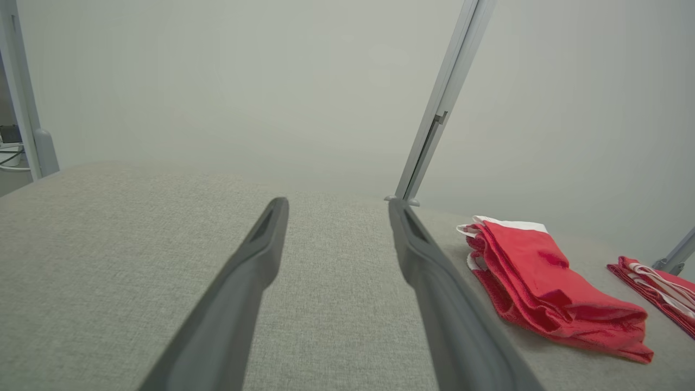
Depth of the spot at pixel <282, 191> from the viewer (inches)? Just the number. 16.4
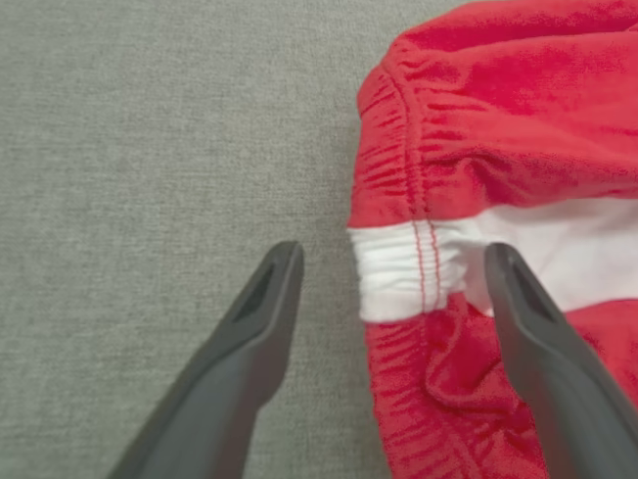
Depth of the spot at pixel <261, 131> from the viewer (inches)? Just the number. 7.3
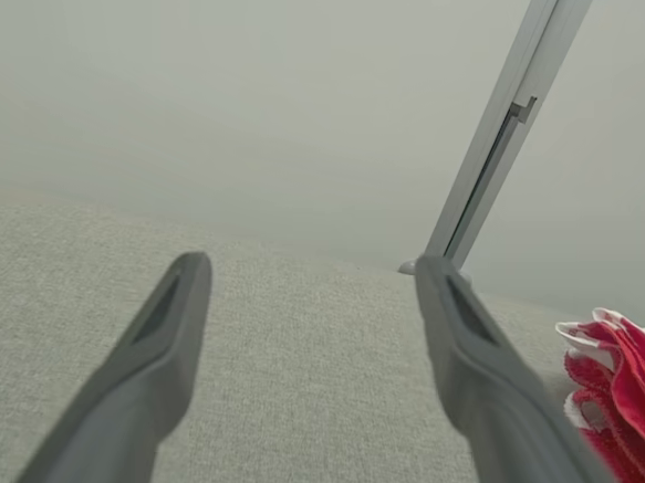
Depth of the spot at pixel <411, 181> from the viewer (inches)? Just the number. 28.6
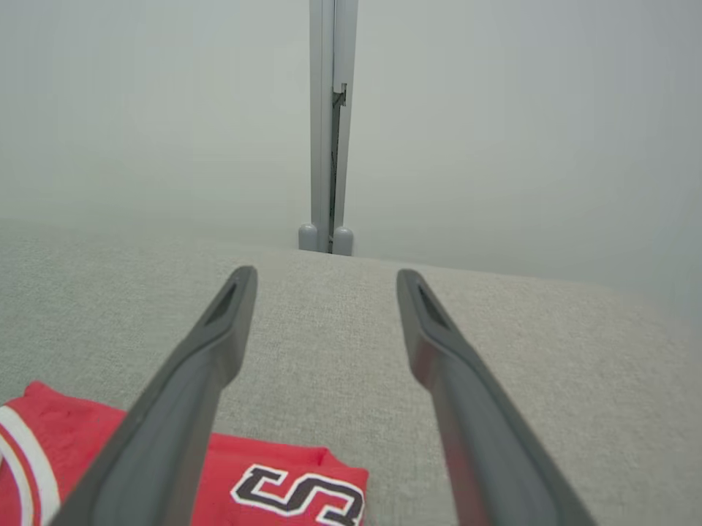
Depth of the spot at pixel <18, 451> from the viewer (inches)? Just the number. 6.7
